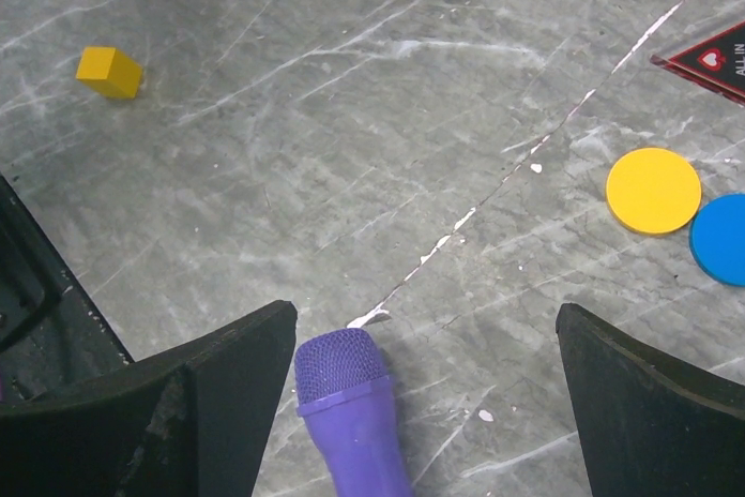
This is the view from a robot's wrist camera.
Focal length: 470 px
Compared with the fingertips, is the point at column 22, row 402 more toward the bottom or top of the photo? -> Bottom
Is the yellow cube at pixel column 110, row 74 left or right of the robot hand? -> Left
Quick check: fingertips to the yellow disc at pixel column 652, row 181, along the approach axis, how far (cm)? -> 11.5 cm
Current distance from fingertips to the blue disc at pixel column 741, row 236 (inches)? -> 7.5 in
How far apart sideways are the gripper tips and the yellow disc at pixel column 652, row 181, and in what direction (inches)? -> Right 4.8 in
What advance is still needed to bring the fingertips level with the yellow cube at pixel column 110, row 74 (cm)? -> 21.1 cm
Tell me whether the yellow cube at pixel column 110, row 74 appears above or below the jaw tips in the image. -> Above
